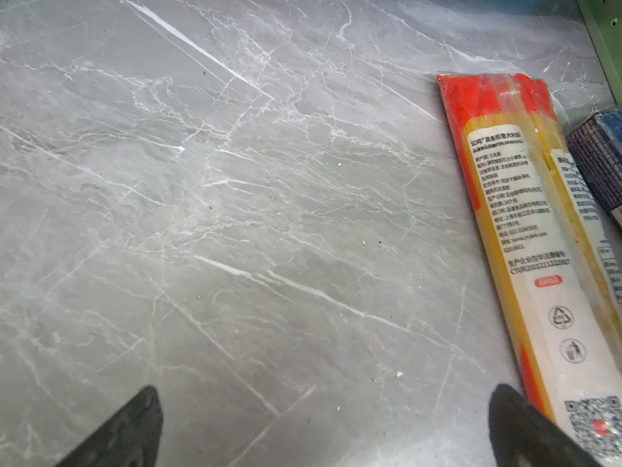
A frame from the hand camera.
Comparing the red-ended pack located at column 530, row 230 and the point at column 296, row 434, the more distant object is the red-ended pack located at column 530, row 230.
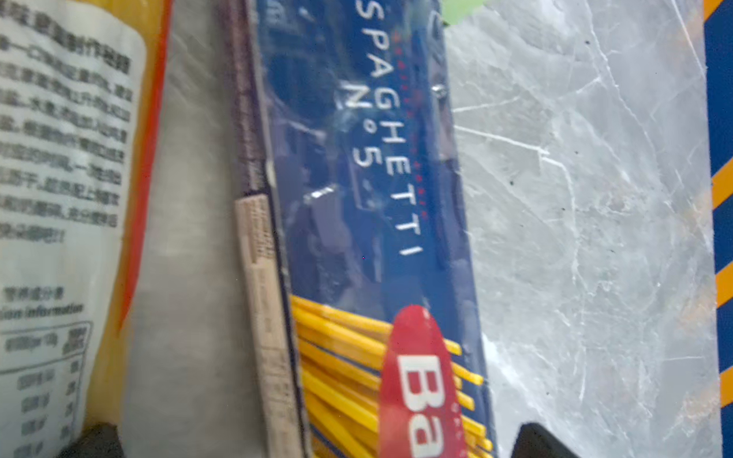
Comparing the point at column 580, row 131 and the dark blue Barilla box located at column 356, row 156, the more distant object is the point at column 580, row 131.
